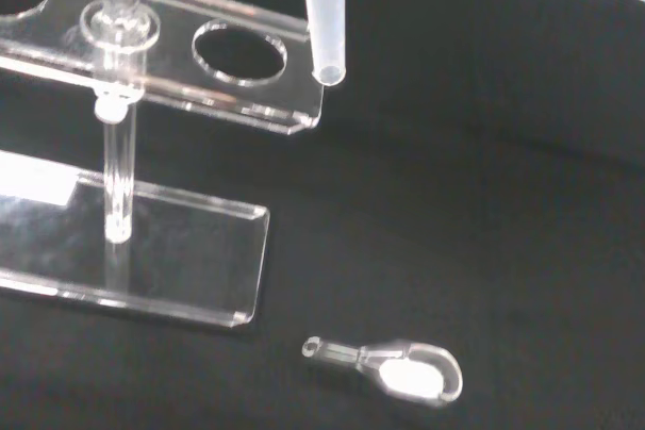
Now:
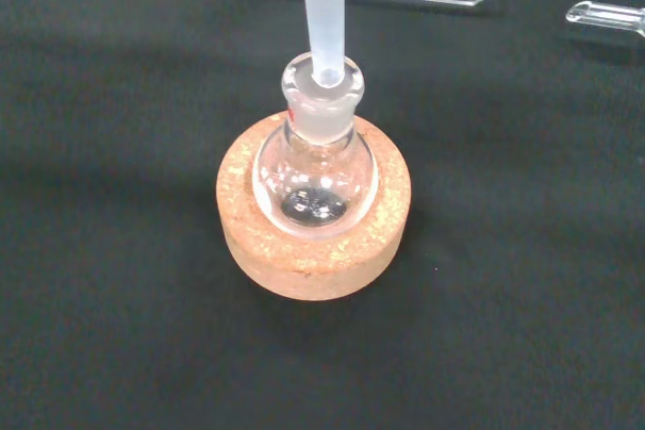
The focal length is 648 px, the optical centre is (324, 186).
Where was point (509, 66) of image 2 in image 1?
[251, 393]
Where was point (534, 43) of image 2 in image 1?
[276, 368]
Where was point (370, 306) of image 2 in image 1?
out of view
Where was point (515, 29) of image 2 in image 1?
[263, 353]
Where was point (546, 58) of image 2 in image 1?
[283, 384]
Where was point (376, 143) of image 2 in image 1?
out of view
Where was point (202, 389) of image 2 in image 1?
out of view
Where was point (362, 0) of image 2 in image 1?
[136, 319]
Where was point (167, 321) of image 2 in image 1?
out of view
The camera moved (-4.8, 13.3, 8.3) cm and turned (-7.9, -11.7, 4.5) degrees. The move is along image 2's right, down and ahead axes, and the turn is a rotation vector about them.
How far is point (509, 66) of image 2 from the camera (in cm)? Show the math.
Same point in image 1: (251, 393)
Lens distortion: small
With the camera's turn undone = (251, 393) rotated by (7.9, 11.7, -4.5) degrees = (397, 298)
Parallax in y = 298 − 66 = 232 px
Pixels from centre = 298 − 186 = 112 px
Depth = (focal length × move down − pixels from centre × move ahead) / parallax = (648 × 13.3 − 112 × 8.3) / 232 = (8618.4 − 929.6) / 232 = 7688.8 / 232 = 33.1 cm
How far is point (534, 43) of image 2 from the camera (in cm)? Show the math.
Same point in image 1: (276, 368)
Lens distortion: small
With the camera's turn undone = (276, 368) rotated by (7.9, 11.7, -4.5) degrees = (419, 273)
Parallax in y = 273 − 43 = 230 px
Pixels from centre = 273 − 186 = 87 px
Depth = (focal length × move down − pixels from centre × move ahead) / parallax = (648 × 13.3 − 87 × 8.3) / 230 = (8618.4 − 722.1) / 230 = 7896.3 / 230 = 34.3 cm
